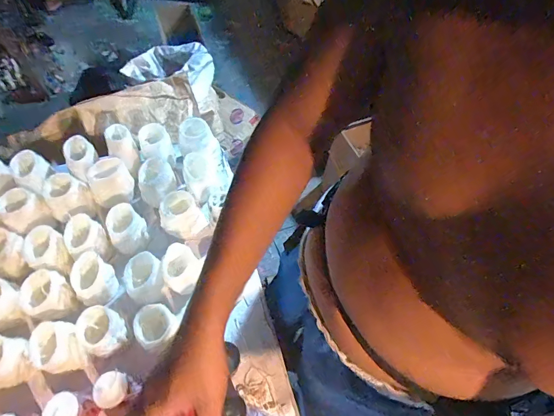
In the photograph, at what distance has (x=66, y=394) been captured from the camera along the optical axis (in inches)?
21.58

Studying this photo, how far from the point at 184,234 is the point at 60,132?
53.4cm

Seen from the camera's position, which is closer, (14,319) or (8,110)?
(14,319)

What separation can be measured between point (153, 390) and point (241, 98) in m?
1.759

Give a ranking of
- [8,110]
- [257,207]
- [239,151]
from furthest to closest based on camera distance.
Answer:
[8,110], [239,151], [257,207]

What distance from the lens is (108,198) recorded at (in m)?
0.743

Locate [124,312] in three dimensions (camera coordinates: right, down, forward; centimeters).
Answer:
(-28.4, 19.4, 67.1)

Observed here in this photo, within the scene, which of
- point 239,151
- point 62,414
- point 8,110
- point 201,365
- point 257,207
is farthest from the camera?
point 8,110

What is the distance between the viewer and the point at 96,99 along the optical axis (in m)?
0.996

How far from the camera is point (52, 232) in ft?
2.185

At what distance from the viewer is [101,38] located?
6.544 feet

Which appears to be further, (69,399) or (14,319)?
(14,319)

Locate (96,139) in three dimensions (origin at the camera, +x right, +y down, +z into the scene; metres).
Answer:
(-0.479, -0.181, 0.963)

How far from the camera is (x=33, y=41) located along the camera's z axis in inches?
69.12

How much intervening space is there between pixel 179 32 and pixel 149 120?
125.0 cm

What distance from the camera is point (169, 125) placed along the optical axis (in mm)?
977

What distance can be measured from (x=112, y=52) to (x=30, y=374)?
1.906 meters

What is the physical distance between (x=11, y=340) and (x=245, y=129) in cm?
97.5

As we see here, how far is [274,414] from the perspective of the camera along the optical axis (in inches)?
24.18

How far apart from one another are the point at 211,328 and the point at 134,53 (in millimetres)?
2242

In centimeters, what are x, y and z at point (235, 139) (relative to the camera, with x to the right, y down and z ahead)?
(-15.3, -25.4, 134.8)

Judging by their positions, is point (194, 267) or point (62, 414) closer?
point (62, 414)

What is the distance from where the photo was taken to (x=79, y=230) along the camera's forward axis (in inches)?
26.60
